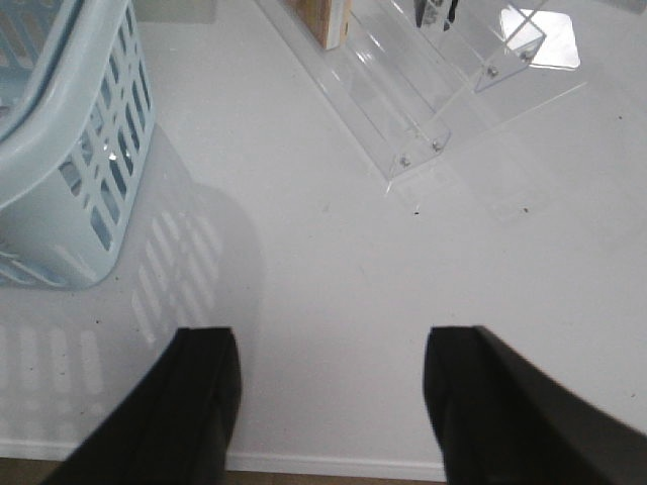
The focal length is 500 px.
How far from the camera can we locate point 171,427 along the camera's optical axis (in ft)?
0.264

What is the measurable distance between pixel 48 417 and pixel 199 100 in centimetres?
26.0

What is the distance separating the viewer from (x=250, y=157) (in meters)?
0.400

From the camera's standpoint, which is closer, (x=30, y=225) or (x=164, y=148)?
(x=30, y=225)

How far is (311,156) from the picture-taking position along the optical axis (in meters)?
0.405

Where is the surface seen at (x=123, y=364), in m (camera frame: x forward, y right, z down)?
(0.325, -0.127, 0.086)

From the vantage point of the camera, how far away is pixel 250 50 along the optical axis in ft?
1.477

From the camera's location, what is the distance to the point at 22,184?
184 mm

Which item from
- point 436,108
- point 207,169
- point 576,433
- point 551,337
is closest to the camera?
point 576,433

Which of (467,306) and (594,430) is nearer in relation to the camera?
(594,430)

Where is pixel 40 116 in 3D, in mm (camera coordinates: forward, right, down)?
(183, -102, -41)

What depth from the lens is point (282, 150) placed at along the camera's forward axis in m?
0.405

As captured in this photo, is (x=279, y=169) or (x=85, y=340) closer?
(x=85, y=340)

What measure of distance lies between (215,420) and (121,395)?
0.260 meters

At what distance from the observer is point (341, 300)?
35.3cm

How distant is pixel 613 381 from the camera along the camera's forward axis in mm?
340

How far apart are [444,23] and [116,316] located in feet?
1.010

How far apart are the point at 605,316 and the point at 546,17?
0.998 feet

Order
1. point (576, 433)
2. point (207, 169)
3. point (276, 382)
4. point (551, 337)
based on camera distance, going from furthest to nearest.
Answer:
point (207, 169)
point (551, 337)
point (276, 382)
point (576, 433)

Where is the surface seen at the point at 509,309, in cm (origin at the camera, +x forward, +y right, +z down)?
(35.8, 13.5, 5.6)

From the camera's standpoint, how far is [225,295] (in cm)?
34.9

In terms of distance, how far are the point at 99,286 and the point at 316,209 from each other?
16.4 centimetres

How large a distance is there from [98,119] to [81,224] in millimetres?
59
